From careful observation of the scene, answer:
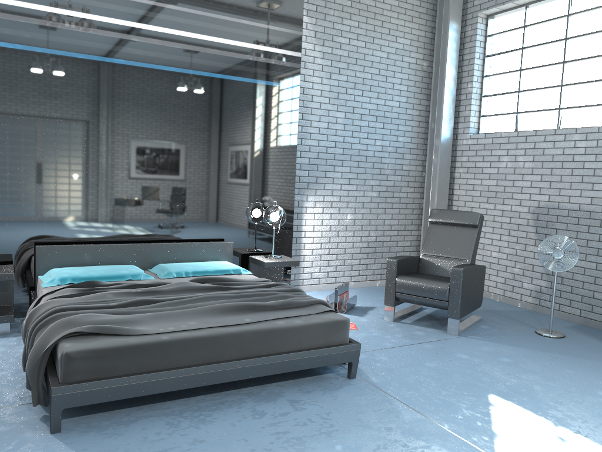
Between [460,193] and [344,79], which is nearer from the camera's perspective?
[344,79]

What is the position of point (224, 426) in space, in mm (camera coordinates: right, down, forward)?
(-416, 1088, 2826)

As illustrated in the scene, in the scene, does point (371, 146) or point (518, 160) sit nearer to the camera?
point (518, 160)

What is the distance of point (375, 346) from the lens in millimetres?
4308

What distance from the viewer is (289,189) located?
5.84 metres

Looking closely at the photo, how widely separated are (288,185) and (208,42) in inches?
66.8

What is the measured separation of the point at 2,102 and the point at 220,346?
2.98m

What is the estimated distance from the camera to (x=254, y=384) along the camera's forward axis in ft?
11.2

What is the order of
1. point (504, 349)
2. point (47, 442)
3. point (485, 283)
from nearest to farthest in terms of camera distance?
point (47, 442) < point (504, 349) < point (485, 283)

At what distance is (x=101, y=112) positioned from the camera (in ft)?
15.7

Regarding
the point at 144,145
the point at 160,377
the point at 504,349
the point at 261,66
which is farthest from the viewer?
the point at 261,66

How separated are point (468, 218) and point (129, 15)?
12.6 feet

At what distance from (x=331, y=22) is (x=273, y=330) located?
13.5 feet

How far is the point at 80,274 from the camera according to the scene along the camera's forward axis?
14.0 feet

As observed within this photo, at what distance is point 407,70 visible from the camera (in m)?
6.67

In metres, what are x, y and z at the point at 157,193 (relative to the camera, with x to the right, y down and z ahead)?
(-1.41, -0.31, 5.12)

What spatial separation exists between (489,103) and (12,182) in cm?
544

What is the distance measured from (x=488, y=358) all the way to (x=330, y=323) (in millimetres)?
1517

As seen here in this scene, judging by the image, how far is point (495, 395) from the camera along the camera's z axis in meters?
3.42

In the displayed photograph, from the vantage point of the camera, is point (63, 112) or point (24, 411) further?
point (63, 112)

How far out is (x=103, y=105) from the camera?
4.78 meters

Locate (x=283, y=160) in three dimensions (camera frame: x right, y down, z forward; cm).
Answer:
(-20, -72, 576)

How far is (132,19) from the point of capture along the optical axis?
4.83 metres
